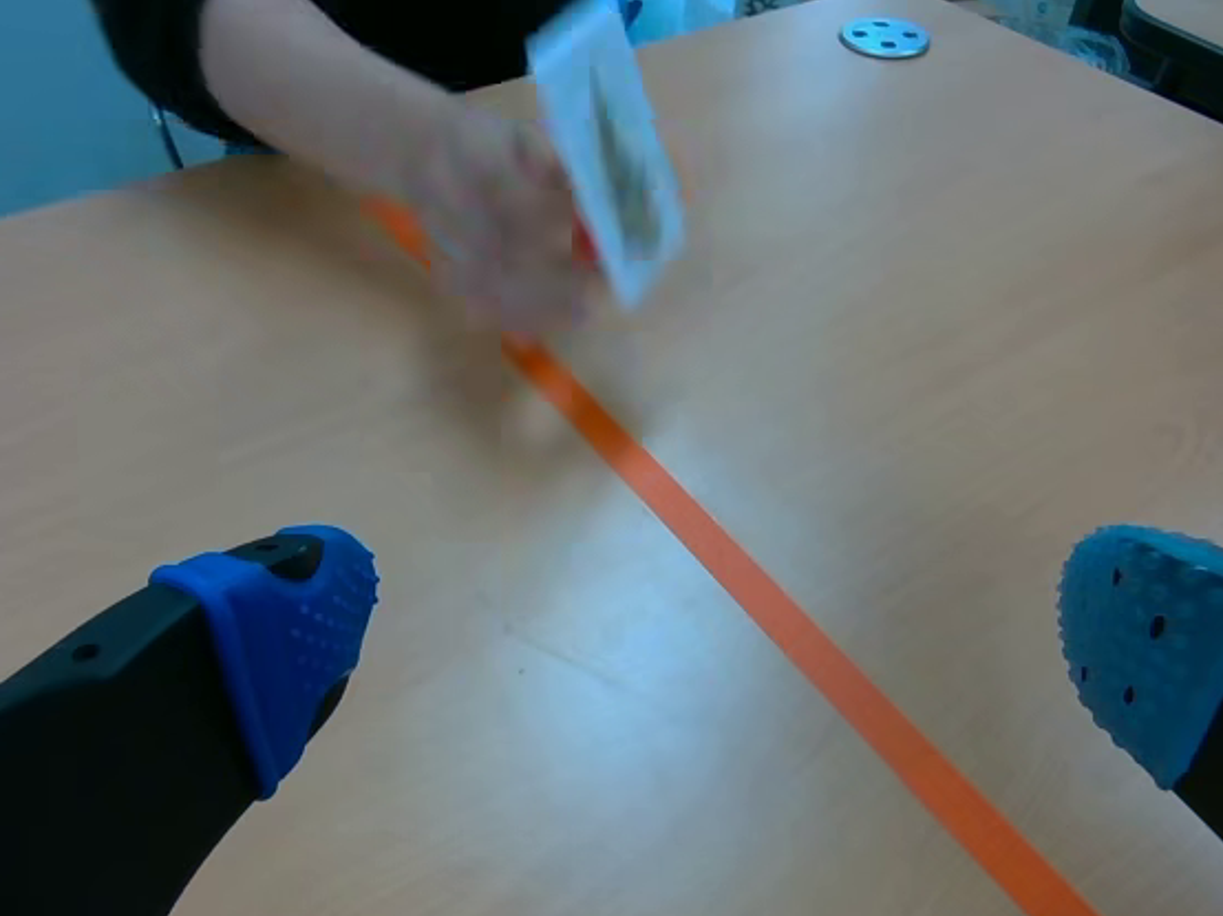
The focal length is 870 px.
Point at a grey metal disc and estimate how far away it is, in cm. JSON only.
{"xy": [886, 38], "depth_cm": 73.6}
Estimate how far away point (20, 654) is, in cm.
33.4
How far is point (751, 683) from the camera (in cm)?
34.0
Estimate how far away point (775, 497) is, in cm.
40.2
